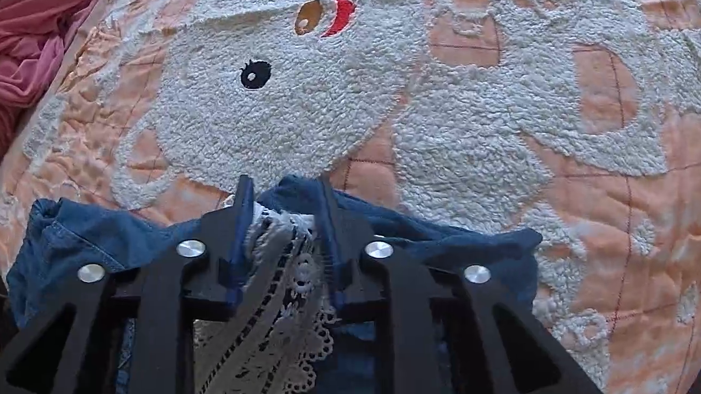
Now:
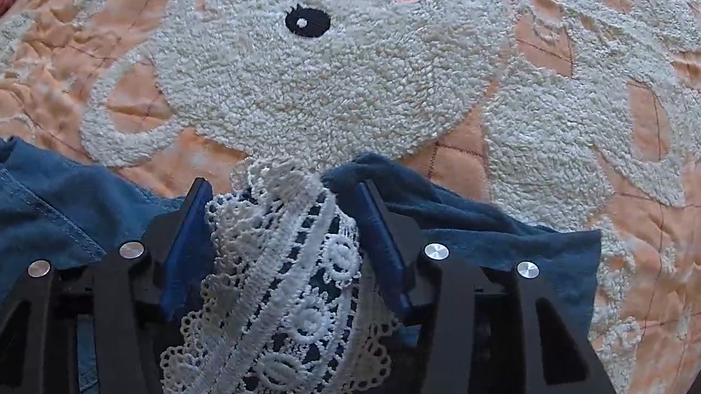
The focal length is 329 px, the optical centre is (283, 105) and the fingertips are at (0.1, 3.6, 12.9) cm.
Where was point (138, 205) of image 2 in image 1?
[148, 234]
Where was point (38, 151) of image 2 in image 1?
[81, 206]
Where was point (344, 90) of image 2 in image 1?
[278, 127]
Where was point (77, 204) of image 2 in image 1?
[106, 238]
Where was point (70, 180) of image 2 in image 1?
[101, 222]
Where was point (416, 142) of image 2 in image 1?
[331, 161]
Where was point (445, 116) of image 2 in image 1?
[355, 135]
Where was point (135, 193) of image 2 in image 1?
[144, 226]
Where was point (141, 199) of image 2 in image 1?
[148, 230]
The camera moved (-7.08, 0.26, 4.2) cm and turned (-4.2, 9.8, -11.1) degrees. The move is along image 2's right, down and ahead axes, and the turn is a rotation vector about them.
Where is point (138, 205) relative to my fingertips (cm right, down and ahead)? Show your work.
Same point in image 1: (148, 234)
Lens distortion: too large to triangulate
Estimated depth ≈ 13.9 cm
Right of the camera ≈ -6.8 cm
Down from the camera ≈ 4.7 cm
From the fingertips = (right, down, depth) - fingertips = (-6.8, 4.7, 13.9) - (0.1, 3.6, 12.9) = (-6.9, 1.1, 1.0) cm
Would the fingertips close on that exact spot? no
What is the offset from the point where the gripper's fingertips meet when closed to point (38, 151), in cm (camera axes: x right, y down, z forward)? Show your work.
Same point in image 1: (81, 206)
Lens distortion: too large to triangulate
Estimated depth ≈ 15.9 cm
Right of the camera ≈ -15.0 cm
Down from the camera ≈ 2.8 cm
From the fingertips = (right, down, depth) - fingertips = (-15.0, 2.8, 15.9) - (0.1, 3.6, 12.9) = (-15.1, -0.8, 3.0) cm
Would the fingertips close on that exact spot? no
